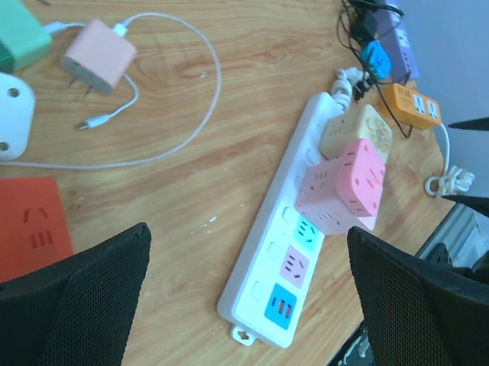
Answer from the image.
Suppose a detector swapped the horizontal pixel positions of the white power strip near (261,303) and the pink plug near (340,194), with x growing rightward. Would the x-value it gives the white power strip be too large or too small?
[A] too large
[B] too small
Answer: A
Slicing the image top to bottom at a point between the white power strip and the pink plug, would the white power strip be in the left or right half?
[A] right
[B] left
Answer: B
Reading the image from its top edge downward, does the pink plug come after the white power strip?
[A] yes
[B] no
Answer: B
